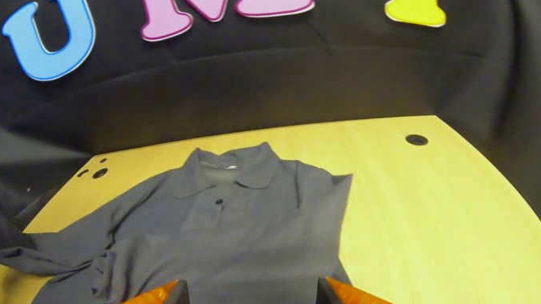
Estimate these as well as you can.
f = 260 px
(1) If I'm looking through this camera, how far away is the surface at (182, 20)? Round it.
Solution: 43cm
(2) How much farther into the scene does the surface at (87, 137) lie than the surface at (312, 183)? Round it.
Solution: 22cm
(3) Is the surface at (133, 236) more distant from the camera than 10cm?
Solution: yep
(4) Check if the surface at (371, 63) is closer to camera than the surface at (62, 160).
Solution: yep
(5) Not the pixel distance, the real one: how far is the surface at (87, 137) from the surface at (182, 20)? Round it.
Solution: 50cm
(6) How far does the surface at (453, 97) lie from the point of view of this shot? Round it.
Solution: 58cm
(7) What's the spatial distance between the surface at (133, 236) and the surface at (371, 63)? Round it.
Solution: 62cm
